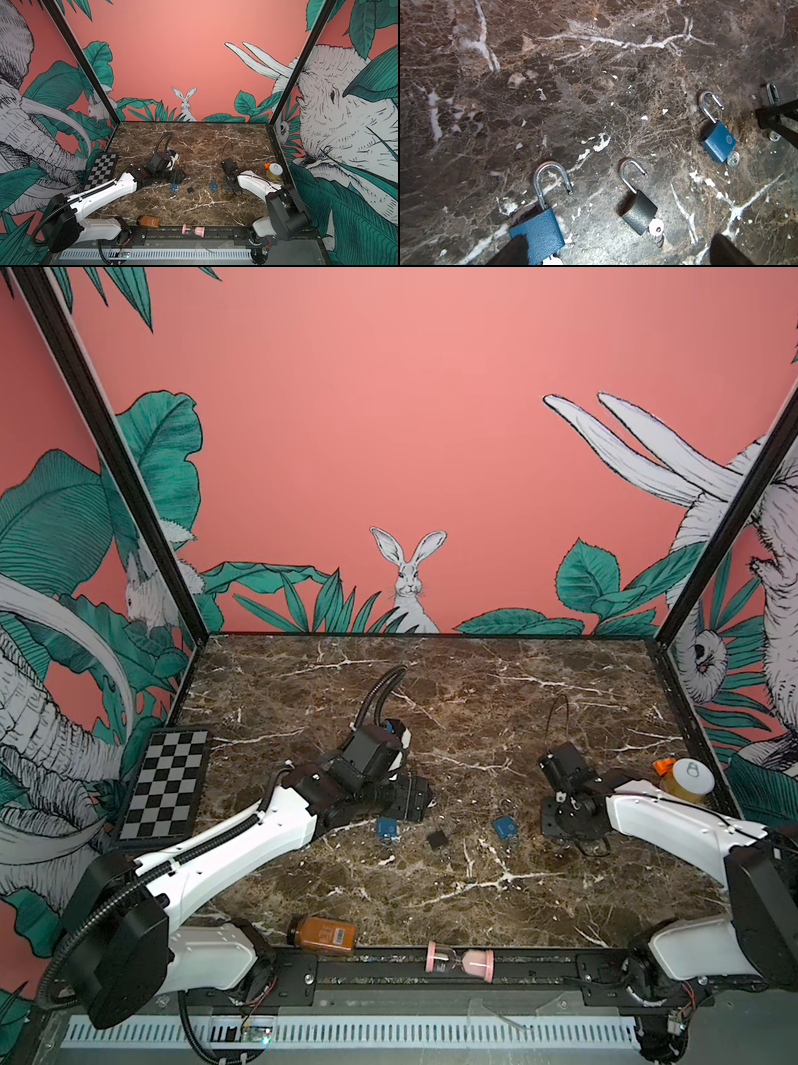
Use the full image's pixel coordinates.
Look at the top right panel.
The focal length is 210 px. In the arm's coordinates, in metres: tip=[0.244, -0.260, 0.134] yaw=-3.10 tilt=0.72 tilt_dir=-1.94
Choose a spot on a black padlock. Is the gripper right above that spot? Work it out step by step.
Black padlock: pixel (639, 215)
Where the gripper would land: (572, 202)
Error right in the picture ≈ 0.065 m
Error up in the picture ≈ -0.013 m
Picture right, in the arm's axes = (cos(yaw), sin(yaw)) = (cos(-3.10), sin(-3.10)) = (-0.999, -0.042)
Picture up, in the arm's axes = (-sin(yaw), cos(yaw)) = (0.042, -0.999)
Move = error right × picture right + error up × picture up = 0.065 × (-0.999, -0.042) + (-0.013) × (0.042, -0.999) = (-0.065, 0.010) m
New position = tip + move = (0.244, -0.260) + (-0.065, 0.010) = (0.179, -0.250) m
Distance to move = √((-0.065)² + 0.010²) = 0.066 m
Lined up (within 0.02 m)? 0.066 ≥ 0.02, so no
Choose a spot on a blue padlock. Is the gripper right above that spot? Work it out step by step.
Blue padlock: pixel (537, 234)
Where the gripper would land: (572, 202)
Error right in the picture ≈ -0.031 m
Error up in the picture ≈ -0.021 m
Picture right, in the arm's axes = (cos(yaw), sin(yaw)) = (cos(-3.10), sin(-3.10)) = (-0.999, -0.042)
Picture up, in the arm's axes = (-sin(yaw), cos(yaw)) = (0.042, -0.999)
Move = error right × picture right + error up × picture up = -0.031 × (-0.999, -0.042) + (-0.021) × (0.042, -0.999) = (0.030, 0.022) m
New position = tip + move = (0.244, -0.260) + (0.030, 0.022) = (0.274, -0.238) m
Distance to move = √(0.030² + 0.022²) = 0.037 m
Lined up (within 0.02 m)? 0.037 ≥ 0.02, so no
